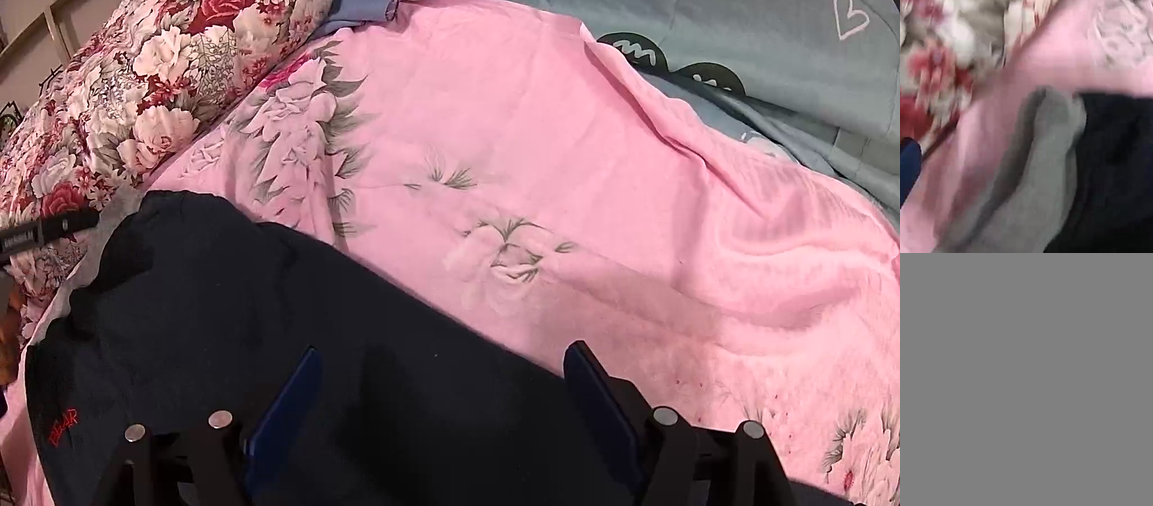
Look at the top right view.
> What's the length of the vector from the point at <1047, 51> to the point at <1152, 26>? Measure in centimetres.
About 9.3 cm.
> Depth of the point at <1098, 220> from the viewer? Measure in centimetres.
Roughly 14.8 cm from the viewpoint.
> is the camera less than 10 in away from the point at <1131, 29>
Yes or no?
Yes
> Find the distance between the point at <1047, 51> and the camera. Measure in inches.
Its depth is about 8.0 in.
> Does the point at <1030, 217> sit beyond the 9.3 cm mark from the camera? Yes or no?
Yes
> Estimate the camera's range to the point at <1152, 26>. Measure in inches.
Estimated at 8.3 in.
